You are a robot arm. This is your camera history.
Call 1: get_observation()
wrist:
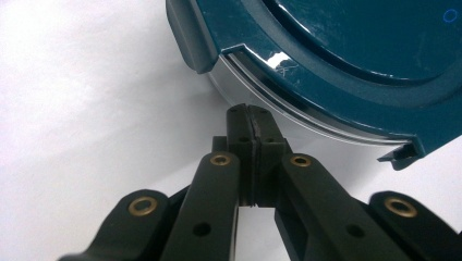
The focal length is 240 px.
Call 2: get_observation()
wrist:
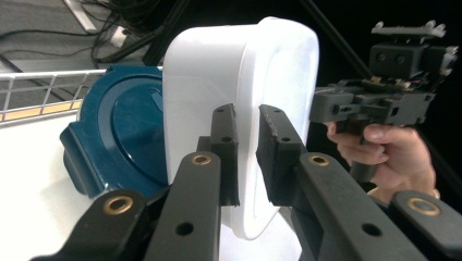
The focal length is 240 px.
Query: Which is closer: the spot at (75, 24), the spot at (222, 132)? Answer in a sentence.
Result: Measured from the camera, the closer of the spot at (75, 24) and the spot at (222, 132) is the spot at (222, 132).
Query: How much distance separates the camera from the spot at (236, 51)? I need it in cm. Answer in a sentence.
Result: The camera sees the spot at (236, 51) at a depth of 13.0 cm.
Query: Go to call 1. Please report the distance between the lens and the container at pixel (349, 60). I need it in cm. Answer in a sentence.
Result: The camera sees the container at pixel (349, 60) at a depth of 8.5 cm.
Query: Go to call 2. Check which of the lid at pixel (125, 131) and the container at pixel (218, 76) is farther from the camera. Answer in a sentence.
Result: Given the lid at pixel (125, 131) and the container at pixel (218, 76), the farther one from the lens is the lid.
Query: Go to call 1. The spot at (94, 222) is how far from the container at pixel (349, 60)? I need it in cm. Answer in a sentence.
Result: The distance of the container at pixel (349, 60) from the spot at (94, 222) is about 12.9 cm.
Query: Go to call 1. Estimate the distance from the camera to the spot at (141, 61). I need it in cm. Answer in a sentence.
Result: From where the picture was taken, the spot at (141, 61) is about 12.9 cm away.
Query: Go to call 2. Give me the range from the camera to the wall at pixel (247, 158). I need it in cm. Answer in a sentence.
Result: The scene depth at the wall at pixel (247, 158) is 12.8 cm.
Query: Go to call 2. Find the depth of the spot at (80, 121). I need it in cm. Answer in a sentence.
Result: The camera's distance to the spot at (80, 121) comes out to 15.7 cm.
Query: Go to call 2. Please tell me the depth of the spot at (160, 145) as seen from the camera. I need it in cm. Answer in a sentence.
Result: The camera sees the spot at (160, 145) at a depth of 19.3 cm.
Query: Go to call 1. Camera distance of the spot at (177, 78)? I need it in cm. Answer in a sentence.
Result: The estimated depth of the spot at (177, 78) from the camera is 13.3 cm.
